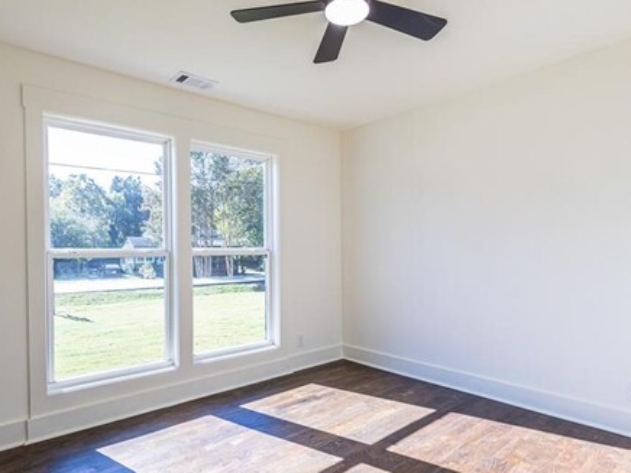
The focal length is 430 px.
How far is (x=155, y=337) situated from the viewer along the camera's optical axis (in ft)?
11.1

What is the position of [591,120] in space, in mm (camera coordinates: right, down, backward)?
(1874, -785, -3183)

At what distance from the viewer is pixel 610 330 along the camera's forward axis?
307cm

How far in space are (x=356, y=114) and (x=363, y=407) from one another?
2.71m

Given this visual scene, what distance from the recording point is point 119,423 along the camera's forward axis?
2961 millimetres

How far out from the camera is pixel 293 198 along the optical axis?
4412 mm

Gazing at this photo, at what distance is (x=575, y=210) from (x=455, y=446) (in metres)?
1.85

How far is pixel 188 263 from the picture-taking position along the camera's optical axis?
353cm

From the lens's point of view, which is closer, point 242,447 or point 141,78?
point 242,447

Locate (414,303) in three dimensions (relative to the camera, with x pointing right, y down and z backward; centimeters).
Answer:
(94, 65, -421)

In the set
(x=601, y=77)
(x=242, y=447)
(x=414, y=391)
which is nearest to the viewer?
(x=242, y=447)

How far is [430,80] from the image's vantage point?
3546 mm

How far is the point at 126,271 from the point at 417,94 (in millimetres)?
2825

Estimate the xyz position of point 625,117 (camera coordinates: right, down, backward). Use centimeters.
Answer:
(201, -76, -305)

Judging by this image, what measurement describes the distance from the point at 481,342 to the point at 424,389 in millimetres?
634

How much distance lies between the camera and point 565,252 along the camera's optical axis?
3285mm

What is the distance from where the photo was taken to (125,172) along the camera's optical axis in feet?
10.7

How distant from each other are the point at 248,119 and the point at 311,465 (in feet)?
9.66

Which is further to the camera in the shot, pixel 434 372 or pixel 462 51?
pixel 434 372

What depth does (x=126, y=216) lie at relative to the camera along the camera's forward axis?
10.7ft

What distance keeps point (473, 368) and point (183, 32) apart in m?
3.40

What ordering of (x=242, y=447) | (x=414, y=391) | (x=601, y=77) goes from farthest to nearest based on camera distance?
(x=414, y=391) > (x=601, y=77) > (x=242, y=447)

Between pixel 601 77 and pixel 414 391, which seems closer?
pixel 601 77
